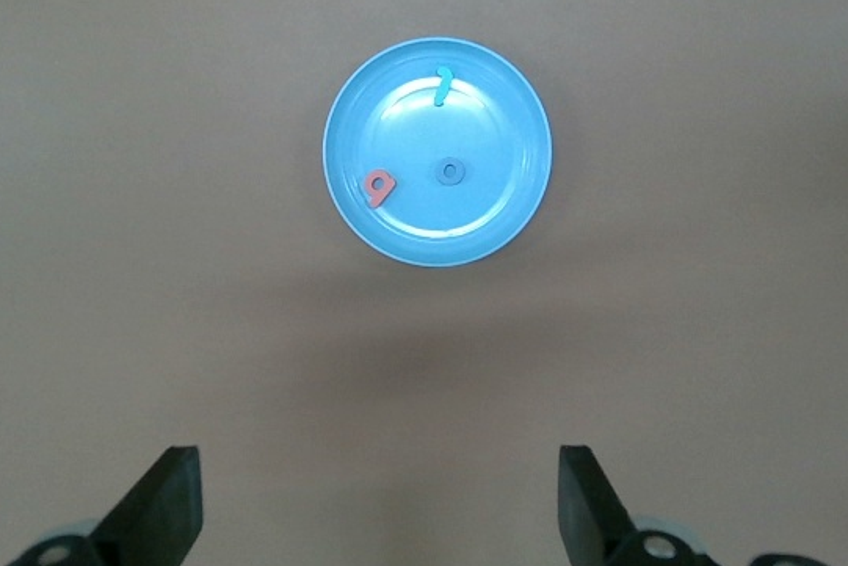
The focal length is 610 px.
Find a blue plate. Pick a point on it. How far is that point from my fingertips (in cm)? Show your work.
Where the fingertips would meet: pixel (382, 459), depth ~ 16.4 cm
Blue plate: pixel (502, 113), depth ~ 53.3 cm
Ahead = object depth - fingertip depth = 53.3 - 16.4 = 36.9 cm
Right of the fingertips ~ 8.2 cm
Down from the fingertips ~ -16.4 cm
Straight-line distance = sqrt(ahead**2 + right**2 + down**2) = sqrt(36.9**2 + 8.2**2 + (-16.4)**2) = 41.2 cm
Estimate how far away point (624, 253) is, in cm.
56.1
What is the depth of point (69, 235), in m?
0.570
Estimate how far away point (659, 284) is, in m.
0.565
